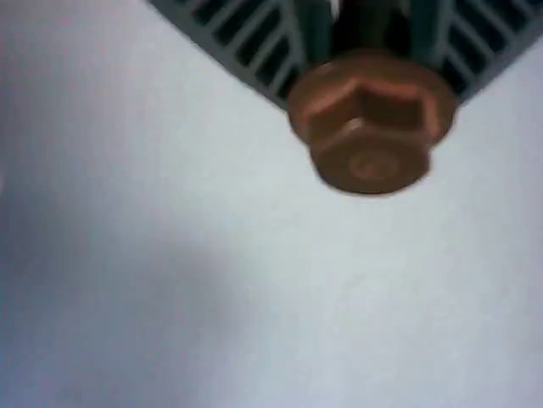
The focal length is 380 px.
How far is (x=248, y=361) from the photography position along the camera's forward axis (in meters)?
0.28

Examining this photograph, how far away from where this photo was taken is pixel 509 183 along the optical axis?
0.862ft

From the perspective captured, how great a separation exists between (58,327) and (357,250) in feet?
0.75

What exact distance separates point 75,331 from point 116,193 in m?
0.11

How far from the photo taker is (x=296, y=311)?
10.76 inches

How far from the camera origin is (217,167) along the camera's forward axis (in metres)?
0.28

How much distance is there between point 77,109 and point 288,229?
0.18 metres

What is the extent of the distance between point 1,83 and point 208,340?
0.24 m

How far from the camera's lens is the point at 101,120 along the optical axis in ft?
0.93

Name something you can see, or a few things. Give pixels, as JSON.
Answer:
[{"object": "bolt", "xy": [369, 127]}]

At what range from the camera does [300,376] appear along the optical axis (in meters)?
0.27

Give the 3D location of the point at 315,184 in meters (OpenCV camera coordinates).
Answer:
(0.031, -0.015, 0.273)

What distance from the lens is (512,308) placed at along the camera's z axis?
263 mm

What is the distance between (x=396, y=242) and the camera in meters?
0.27

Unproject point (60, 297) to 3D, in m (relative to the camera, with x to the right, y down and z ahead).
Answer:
(-0.157, 0.069, 0.286)
